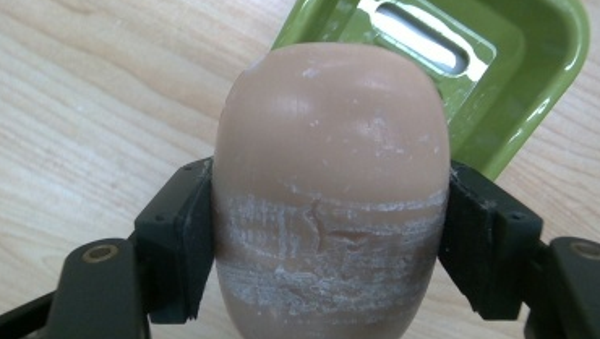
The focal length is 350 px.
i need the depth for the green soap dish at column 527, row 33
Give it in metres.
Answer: 0.122m
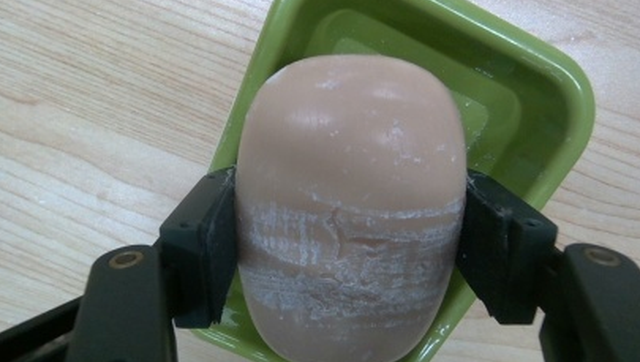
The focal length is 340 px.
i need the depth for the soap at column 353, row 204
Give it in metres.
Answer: 0.072m
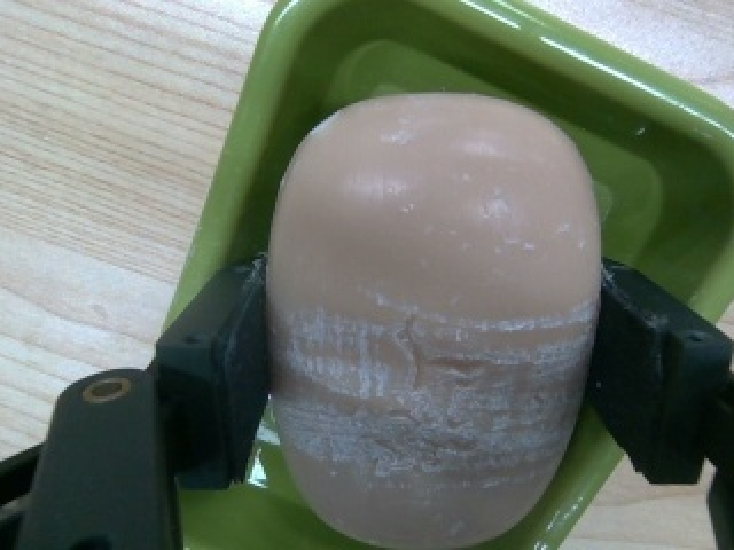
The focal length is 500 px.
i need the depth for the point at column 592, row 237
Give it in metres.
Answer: 0.077m
